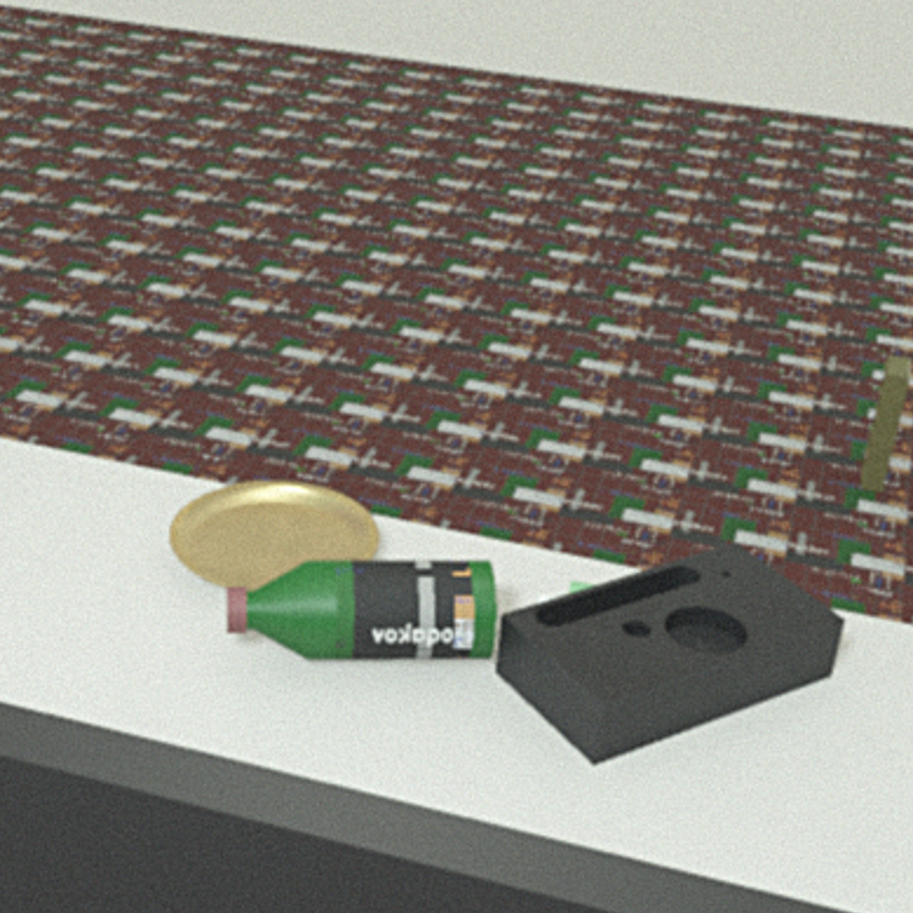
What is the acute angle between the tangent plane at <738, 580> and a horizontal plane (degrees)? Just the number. 1
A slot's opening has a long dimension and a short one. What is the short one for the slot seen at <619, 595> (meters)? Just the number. 0.023
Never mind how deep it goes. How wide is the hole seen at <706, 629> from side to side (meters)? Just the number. 0.053
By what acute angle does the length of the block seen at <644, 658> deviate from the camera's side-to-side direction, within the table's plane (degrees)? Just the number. 33
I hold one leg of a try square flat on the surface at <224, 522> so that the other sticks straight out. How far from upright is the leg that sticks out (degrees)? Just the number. 2
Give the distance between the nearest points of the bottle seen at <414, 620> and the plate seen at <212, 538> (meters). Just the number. 0.022
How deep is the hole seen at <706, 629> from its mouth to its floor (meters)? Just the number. 0.015
